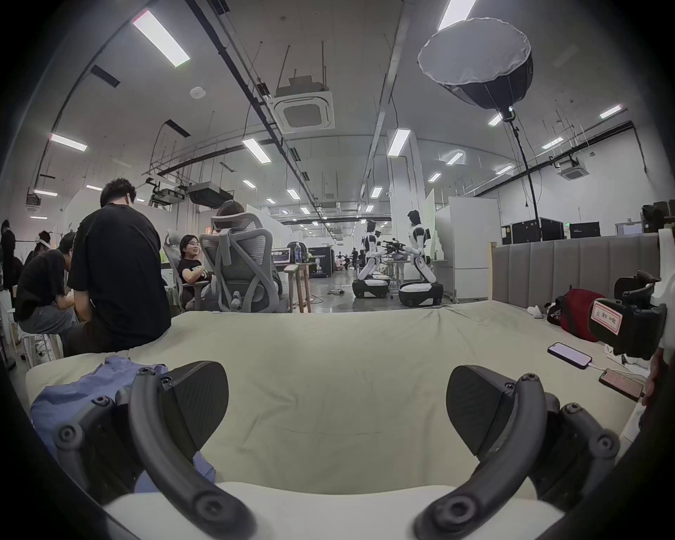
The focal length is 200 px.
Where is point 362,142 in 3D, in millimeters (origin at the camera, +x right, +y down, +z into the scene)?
(798, -4194, 5651)

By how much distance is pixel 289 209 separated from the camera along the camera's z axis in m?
7.58

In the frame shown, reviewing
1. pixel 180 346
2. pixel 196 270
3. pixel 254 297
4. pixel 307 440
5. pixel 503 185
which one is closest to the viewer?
pixel 307 440

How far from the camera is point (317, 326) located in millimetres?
827

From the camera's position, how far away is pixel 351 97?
371.4 centimetres

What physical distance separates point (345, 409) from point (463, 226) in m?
3.33

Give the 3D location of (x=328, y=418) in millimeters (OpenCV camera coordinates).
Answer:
(-16, 260, 289)

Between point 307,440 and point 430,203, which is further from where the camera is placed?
point 430,203

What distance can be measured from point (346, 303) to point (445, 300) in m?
1.74

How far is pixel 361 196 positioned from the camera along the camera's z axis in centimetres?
733.9

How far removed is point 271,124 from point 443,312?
4.53m

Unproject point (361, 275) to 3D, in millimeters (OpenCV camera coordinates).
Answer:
(462, 89, 3928)

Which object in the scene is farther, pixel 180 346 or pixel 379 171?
pixel 379 171

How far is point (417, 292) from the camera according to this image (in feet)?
9.34

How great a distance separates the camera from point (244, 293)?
114.0 centimetres

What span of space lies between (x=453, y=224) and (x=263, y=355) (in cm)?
324.2

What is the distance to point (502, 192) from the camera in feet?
17.92

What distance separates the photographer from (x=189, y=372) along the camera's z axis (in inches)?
2.41

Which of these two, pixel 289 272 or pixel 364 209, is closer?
pixel 289 272

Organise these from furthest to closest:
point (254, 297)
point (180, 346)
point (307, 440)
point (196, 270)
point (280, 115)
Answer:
1. point (280, 115)
2. point (196, 270)
3. point (254, 297)
4. point (180, 346)
5. point (307, 440)

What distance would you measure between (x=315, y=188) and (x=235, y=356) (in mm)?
7938

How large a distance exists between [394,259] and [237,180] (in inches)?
256.54

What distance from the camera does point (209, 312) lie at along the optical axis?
1.03m
